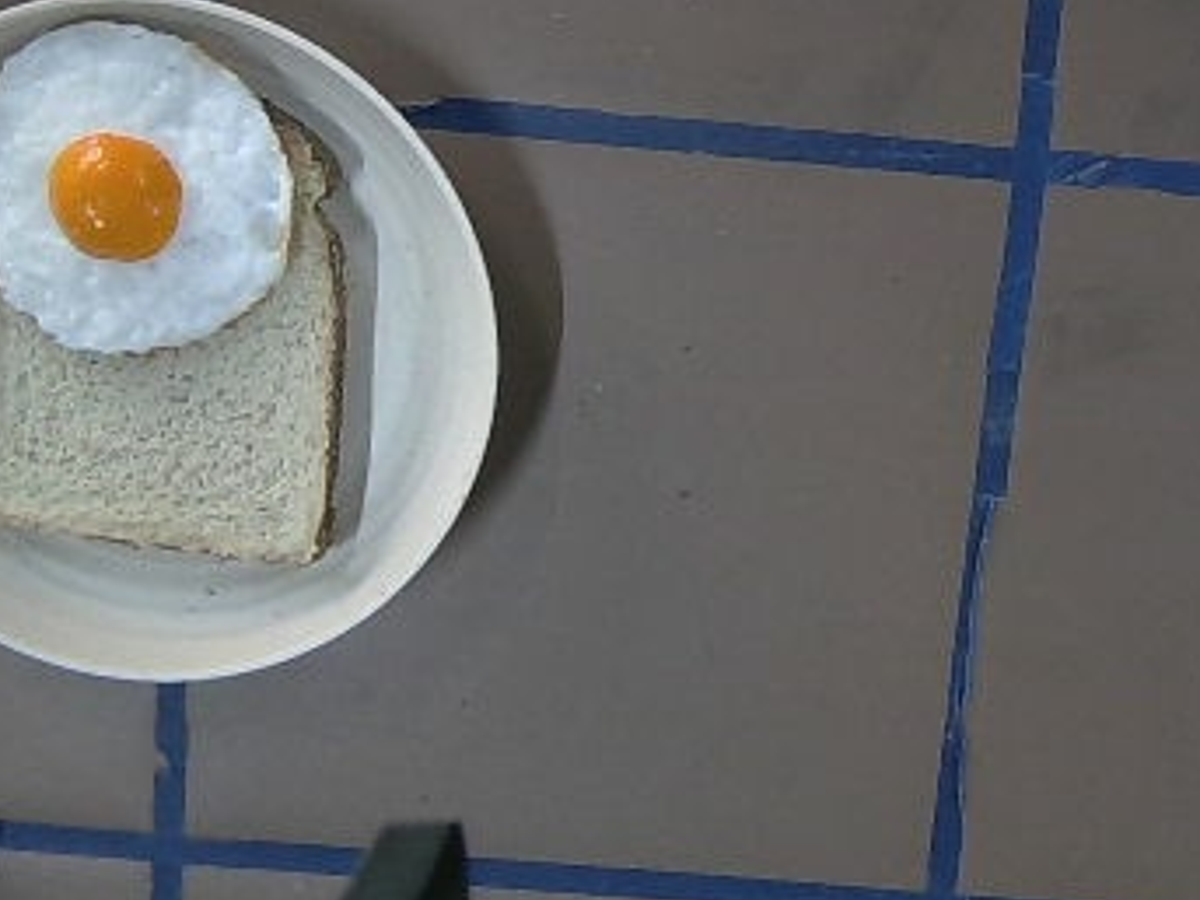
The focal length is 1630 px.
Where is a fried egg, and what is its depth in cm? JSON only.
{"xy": [120, 166], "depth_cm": 44.4}
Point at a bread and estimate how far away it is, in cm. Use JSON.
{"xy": [201, 446], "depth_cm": 47.0}
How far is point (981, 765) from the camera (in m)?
0.510
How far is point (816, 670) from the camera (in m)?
0.503
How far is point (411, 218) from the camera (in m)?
0.466
